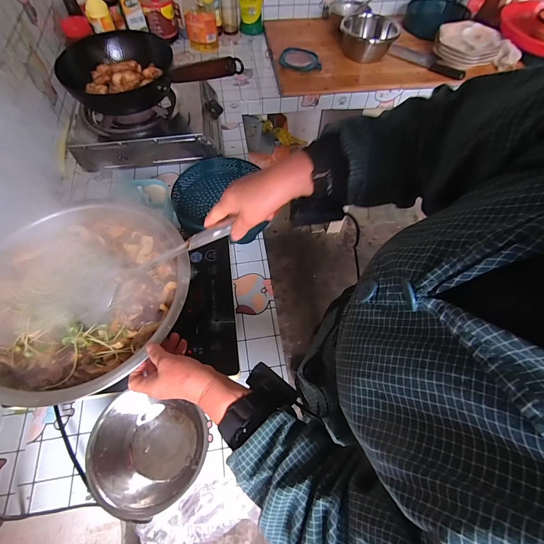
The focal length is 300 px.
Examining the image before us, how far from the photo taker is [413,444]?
199mm

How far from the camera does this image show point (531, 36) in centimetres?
105.4

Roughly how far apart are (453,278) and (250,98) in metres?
0.995

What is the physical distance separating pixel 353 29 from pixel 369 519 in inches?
52.57

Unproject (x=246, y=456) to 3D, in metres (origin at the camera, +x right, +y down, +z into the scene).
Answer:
(-0.028, 0.199, 0.318)

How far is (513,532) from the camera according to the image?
13.4 centimetres

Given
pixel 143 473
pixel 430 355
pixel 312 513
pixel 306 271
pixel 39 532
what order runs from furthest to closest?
pixel 306 271, pixel 39 532, pixel 143 473, pixel 312 513, pixel 430 355

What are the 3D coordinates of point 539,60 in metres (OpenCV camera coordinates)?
(0.901, -0.708, 1.044)

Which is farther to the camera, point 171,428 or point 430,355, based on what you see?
point 171,428

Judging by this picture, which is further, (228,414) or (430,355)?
(228,414)

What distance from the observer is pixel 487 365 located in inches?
6.56

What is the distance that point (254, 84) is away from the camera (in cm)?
103.2

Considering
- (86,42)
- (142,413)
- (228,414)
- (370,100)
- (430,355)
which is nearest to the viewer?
(430,355)

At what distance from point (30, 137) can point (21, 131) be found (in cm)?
2.6

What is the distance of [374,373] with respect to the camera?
24.0cm

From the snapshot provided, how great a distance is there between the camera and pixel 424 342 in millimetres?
221

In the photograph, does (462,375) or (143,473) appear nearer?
(462,375)

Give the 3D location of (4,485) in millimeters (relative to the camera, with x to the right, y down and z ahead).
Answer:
(-423, 339, 466)

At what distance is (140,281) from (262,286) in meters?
0.244

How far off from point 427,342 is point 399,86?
1080mm

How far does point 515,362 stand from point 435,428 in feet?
0.230

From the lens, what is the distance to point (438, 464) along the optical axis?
0.181 metres

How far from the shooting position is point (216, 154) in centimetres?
80.1
